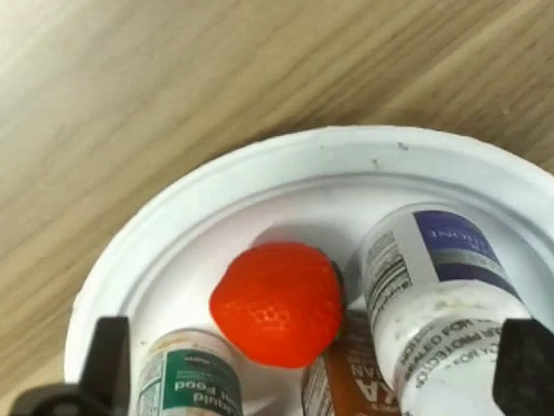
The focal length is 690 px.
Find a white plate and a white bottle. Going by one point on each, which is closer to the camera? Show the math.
White plate: pixel (306, 185), depth ≈ 24.0 cm
White bottle: pixel (443, 300), depth ≈ 19.1 cm
Compare the depths: 19.1 < 24.0
Answer: white bottle
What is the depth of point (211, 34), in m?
0.233
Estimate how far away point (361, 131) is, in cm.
22.1
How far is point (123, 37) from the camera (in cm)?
23.6
